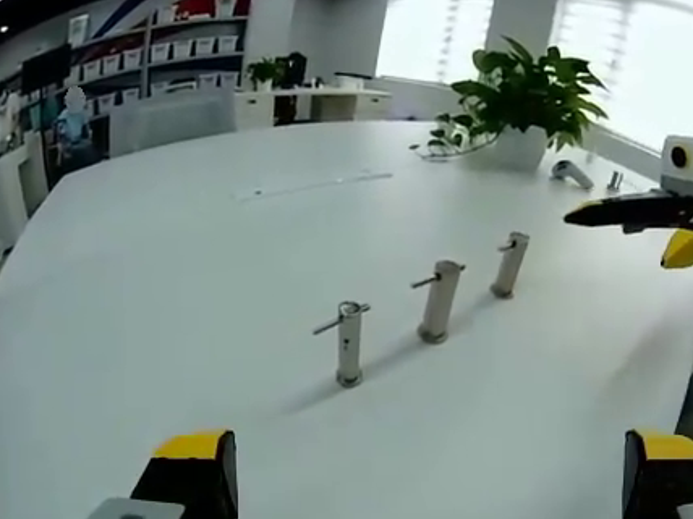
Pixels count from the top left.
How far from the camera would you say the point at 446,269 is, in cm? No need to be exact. about 23 cm
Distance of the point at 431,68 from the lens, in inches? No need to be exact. about 122 in
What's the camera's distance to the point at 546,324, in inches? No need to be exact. about 11 in
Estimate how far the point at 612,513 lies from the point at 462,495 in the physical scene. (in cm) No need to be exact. about 10 cm
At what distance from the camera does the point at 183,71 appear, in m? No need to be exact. about 3.83 m
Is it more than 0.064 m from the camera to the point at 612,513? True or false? true
